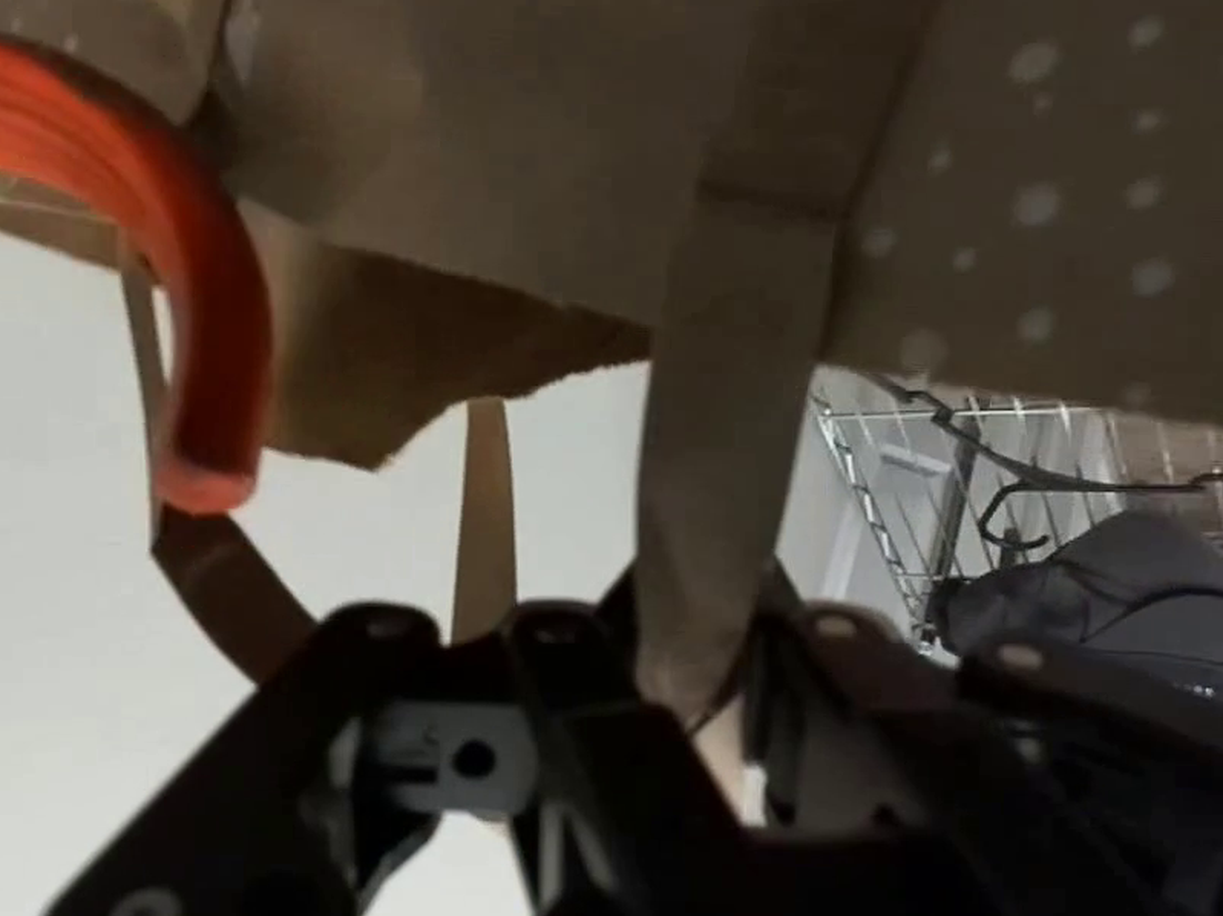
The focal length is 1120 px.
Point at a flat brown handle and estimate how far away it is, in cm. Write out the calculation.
Pixel: (722, 423)
Endpoints: (639, 449), (790, 482)
Apparent span = √((790 − 639)² + (482 − 449)²) = 155 px
Real span ≈ 1.7 cm
Distance = focal length × real span / apparent span = 1120 × 1.7 / 155 = 12.3 cm
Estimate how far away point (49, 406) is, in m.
0.52
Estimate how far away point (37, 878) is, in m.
0.52
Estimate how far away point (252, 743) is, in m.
0.11
